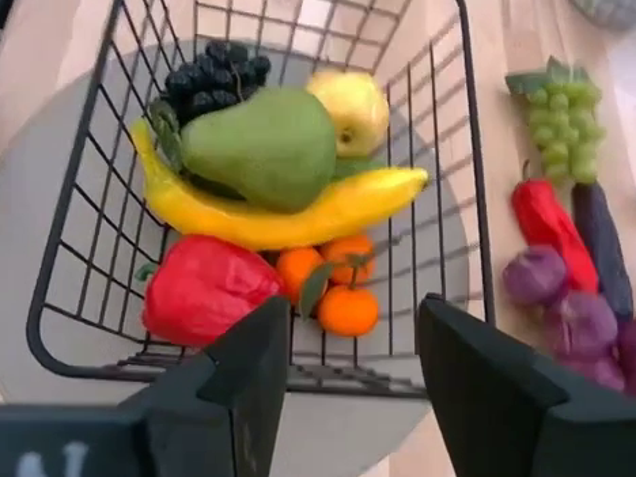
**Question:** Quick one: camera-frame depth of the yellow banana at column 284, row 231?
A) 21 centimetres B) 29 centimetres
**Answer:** B

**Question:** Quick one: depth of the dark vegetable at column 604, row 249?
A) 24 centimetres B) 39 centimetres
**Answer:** B

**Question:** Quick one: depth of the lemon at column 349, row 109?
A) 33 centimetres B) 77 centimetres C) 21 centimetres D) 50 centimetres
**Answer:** A

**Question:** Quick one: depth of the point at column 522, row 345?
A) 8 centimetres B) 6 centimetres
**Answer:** A

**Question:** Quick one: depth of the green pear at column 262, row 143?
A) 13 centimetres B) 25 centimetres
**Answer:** B

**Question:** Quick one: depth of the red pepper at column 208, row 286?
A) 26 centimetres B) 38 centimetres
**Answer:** A

